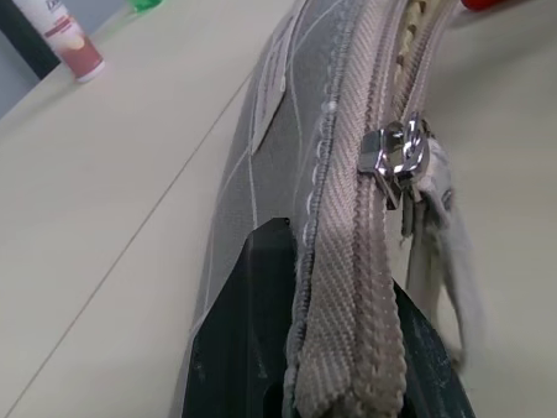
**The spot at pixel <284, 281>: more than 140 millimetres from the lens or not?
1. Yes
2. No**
2

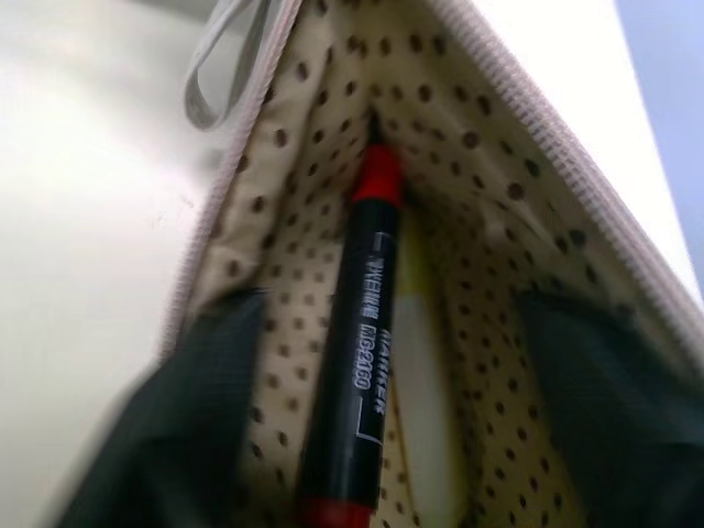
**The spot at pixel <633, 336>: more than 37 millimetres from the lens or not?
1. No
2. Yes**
2

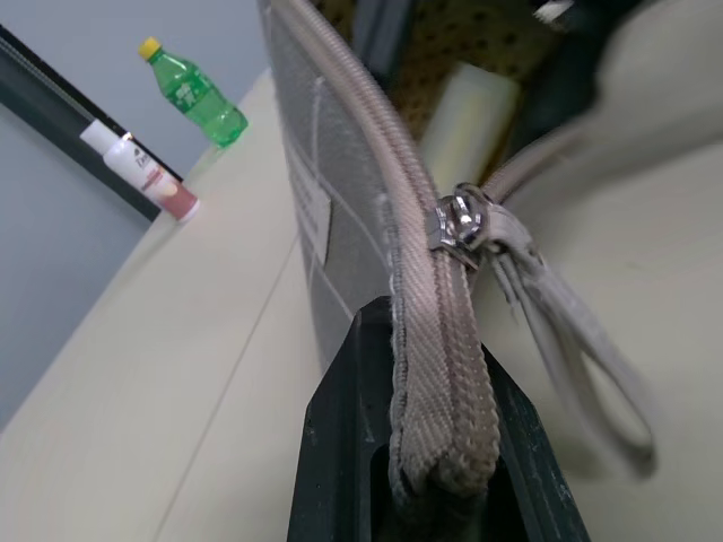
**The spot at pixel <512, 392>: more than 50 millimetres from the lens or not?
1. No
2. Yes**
2

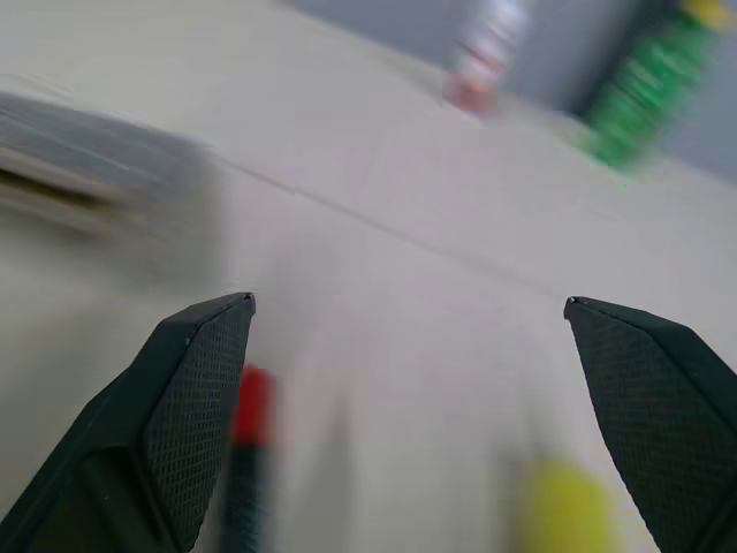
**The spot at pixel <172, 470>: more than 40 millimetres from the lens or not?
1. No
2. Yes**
2

